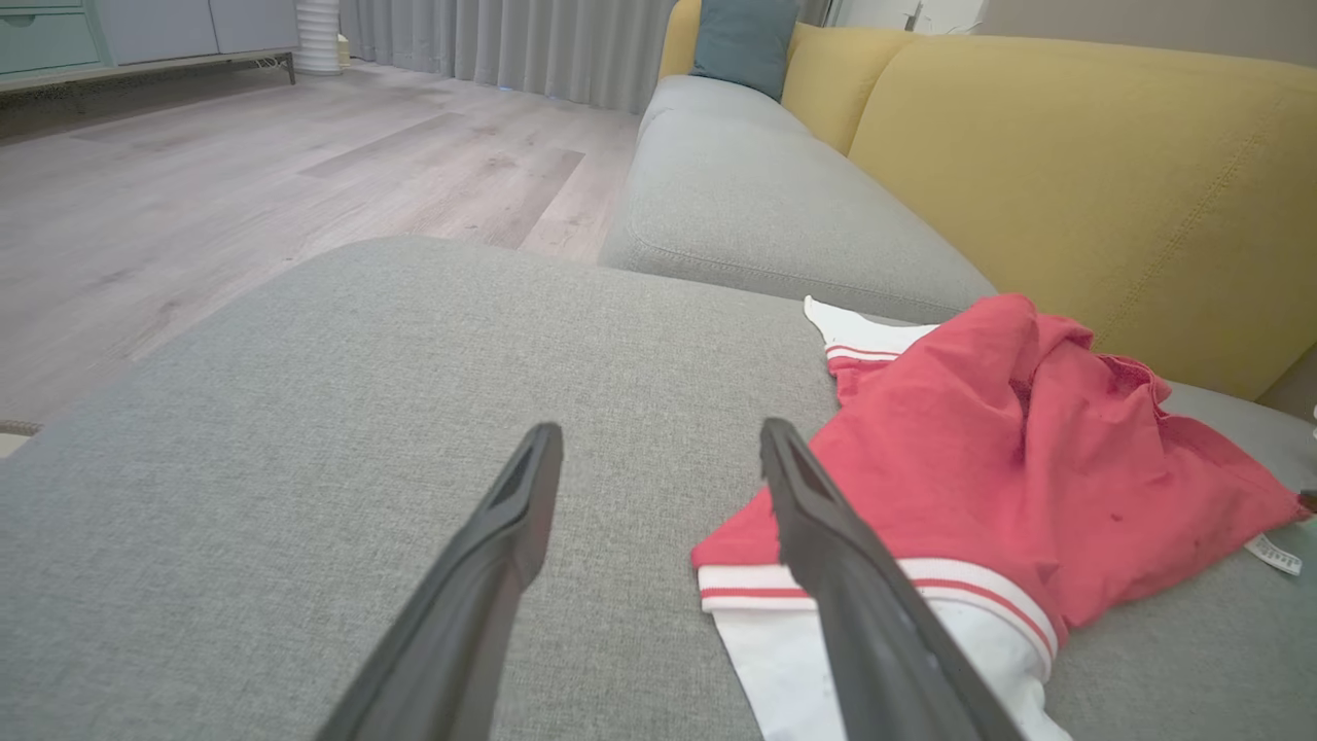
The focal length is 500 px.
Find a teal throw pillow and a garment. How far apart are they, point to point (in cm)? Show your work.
Teal throw pillow: at (747, 27), depth ≈ 228.0 cm
Garment: at (1049, 497), depth ≈ 24.0 cm
Gap in the image plane ≈ 176.1 cm
Depth gap = 228.0 − 24.0 = 204.0 cm
Straight-line distance = √(gap in the image plane² + depth gap²) = √(176.1² + 204.0²) = 269.5 cm
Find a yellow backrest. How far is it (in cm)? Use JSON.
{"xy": [1104, 166], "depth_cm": 61.1}
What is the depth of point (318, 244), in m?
1.133
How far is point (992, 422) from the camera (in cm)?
26.7
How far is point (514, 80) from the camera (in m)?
3.250
